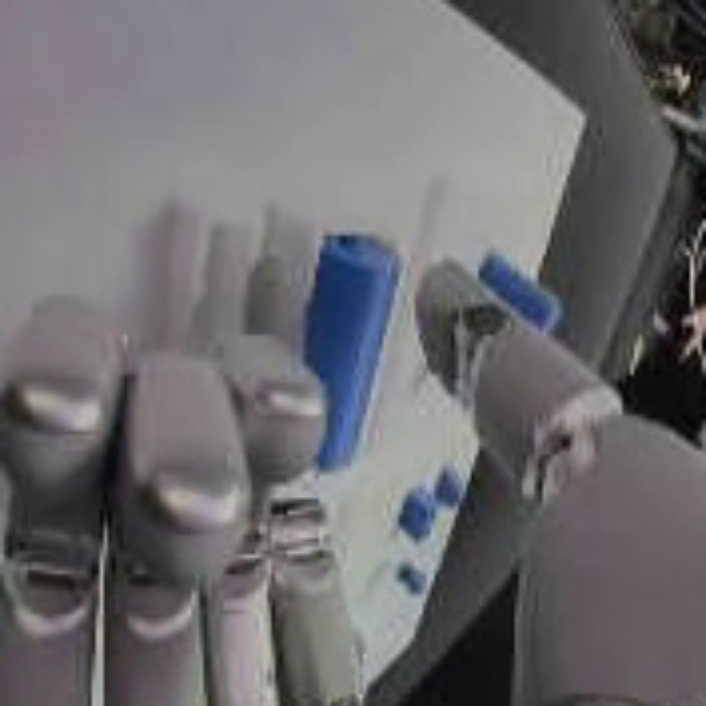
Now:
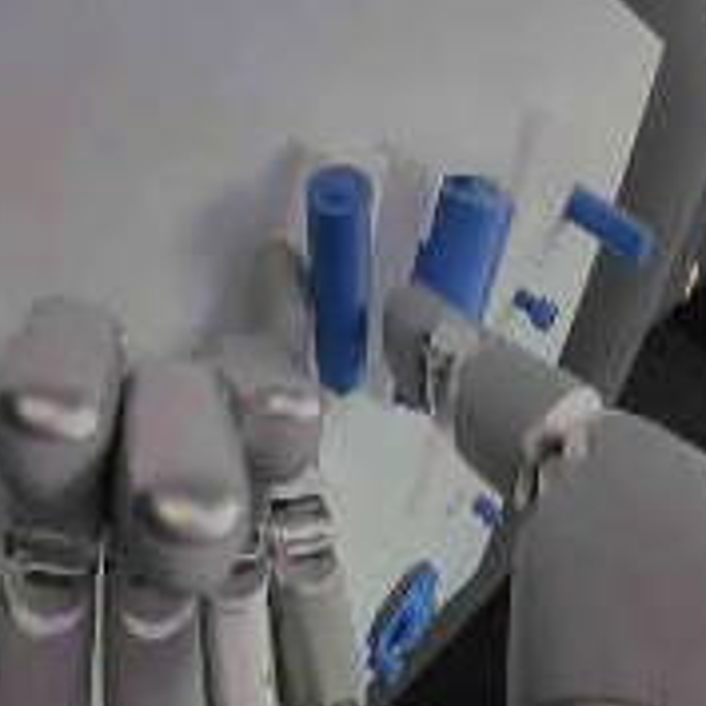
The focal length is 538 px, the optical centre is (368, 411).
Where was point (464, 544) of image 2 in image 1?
[392, 612]
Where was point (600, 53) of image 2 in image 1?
[522, 130]
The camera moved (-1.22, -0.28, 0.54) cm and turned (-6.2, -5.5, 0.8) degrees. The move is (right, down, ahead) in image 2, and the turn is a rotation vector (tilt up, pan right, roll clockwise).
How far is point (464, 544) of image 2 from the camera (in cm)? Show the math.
Match in image 1: (392, 612)
Lens distortion: too large to triangulate
Estimated depth: about 41.6 cm
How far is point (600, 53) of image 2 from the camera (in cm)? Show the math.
Match in image 1: (522, 130)
Lens distortion: too large to triangulate
Estimated depth: about 22.0 cm
